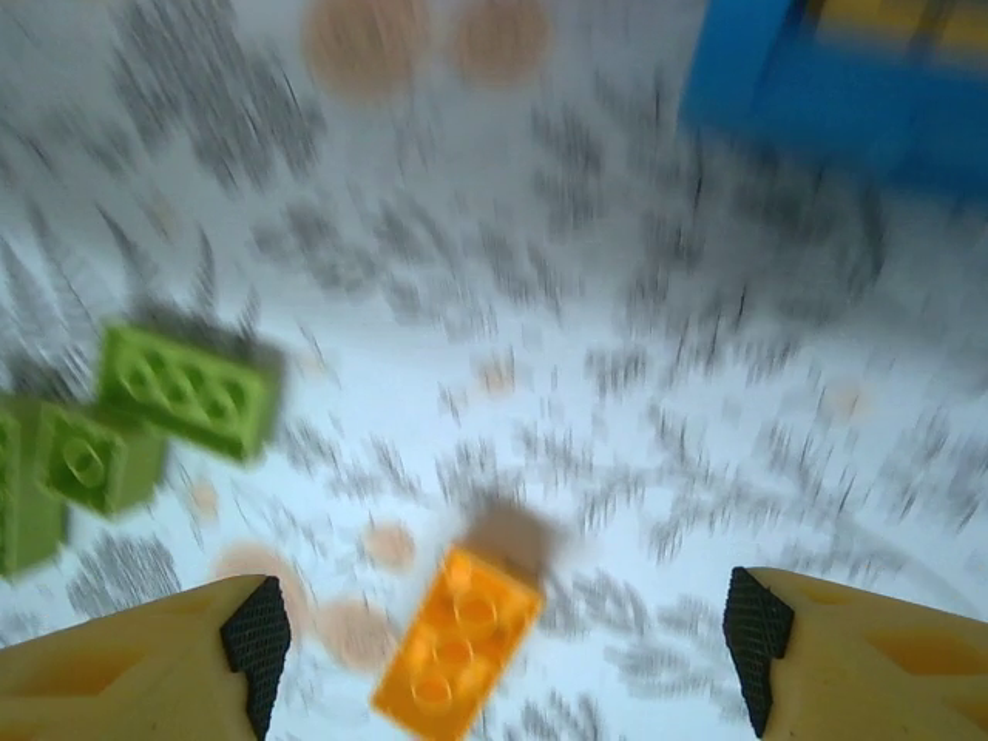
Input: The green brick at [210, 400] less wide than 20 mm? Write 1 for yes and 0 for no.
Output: 0
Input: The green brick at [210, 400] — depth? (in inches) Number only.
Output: 8.0
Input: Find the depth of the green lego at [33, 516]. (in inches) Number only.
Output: 8.6
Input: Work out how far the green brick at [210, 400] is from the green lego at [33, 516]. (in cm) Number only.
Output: 8.7
